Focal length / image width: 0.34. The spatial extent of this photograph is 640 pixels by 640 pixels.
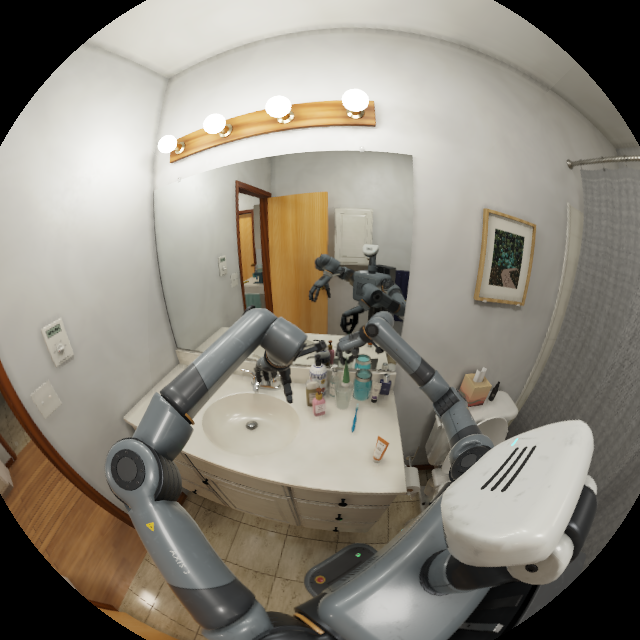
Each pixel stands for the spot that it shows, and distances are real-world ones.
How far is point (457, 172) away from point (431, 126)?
219 millimetres

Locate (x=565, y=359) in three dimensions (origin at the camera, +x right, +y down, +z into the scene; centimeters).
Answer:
(132.6, 21.3, 62.8)

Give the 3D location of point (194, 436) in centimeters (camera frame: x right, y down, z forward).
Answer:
(-51.7, 48.0, 71.3)

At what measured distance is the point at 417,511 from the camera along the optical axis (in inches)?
38.69

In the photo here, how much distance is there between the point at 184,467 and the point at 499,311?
1690mm

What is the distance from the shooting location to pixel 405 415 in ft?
3.594

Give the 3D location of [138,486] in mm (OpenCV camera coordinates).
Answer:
(-201, 184, 131)

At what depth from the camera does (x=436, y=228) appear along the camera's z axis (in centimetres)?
72.0

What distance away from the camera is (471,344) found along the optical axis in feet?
2.873

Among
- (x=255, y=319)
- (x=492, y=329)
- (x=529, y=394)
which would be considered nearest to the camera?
(x=255, y=319)

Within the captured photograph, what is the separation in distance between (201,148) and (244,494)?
159.3 cm

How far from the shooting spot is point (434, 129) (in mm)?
550

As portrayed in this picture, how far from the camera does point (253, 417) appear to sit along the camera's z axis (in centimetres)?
98.7

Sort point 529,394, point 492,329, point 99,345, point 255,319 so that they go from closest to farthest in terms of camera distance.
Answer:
1. point 255,319
2. point 99,345
3. point 492,329
4. point 529,394

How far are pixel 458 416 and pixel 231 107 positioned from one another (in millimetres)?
1429

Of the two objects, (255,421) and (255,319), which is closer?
(255,319)

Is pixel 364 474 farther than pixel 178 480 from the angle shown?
Yes

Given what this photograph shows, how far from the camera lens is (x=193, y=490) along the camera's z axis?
0.946 m

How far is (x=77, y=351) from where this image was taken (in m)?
0.493

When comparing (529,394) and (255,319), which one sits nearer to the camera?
(255,319)

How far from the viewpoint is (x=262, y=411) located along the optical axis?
1.004 m

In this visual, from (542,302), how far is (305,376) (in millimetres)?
1324

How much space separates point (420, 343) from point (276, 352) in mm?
750
